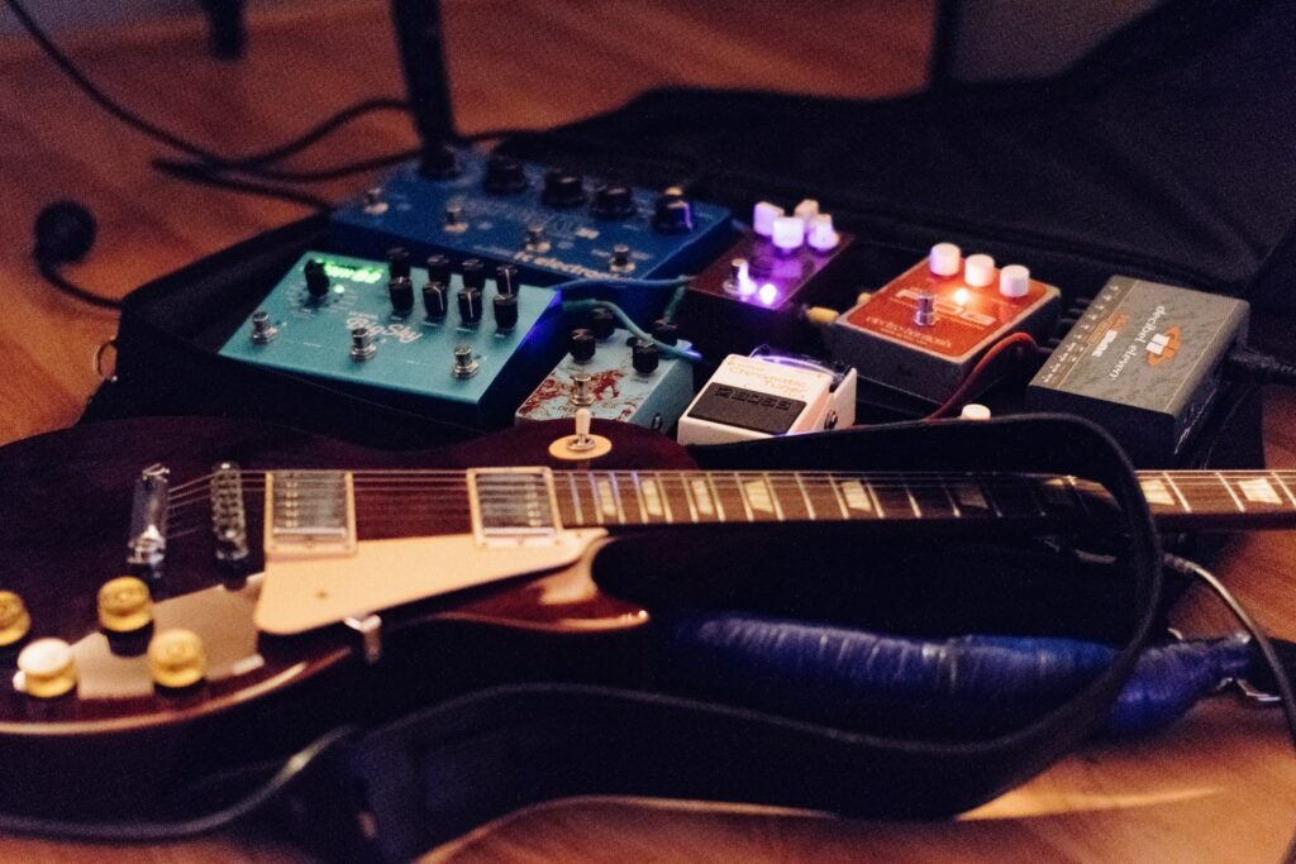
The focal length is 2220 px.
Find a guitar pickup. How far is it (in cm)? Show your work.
Location: (310, 515)
Edge pixels: (266, 520), (355, 510)
Span in the image = √((355 − 266)² + (520 − 510)²) = 90 px
Physical span ≈ 4.2 cm
Distance from the camera = focal length × physical span / span in the image = 2220 × 4.2 / 90 = 103.6 cm
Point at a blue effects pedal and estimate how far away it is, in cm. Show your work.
Location: (534, 220)
Edge pixels: (339, 209), (733, 235)
Span in the image = √((733 − 339)² + (235 − 209)²) = 395 px
Physical span ≈ 24.9 cm
Distance from the camera = focal length × physical span / span in the image = 2220 × 24.9 / 395 = 139.9 cm
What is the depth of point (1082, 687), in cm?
102.3
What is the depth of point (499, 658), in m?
1.04
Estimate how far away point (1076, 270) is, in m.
1.37
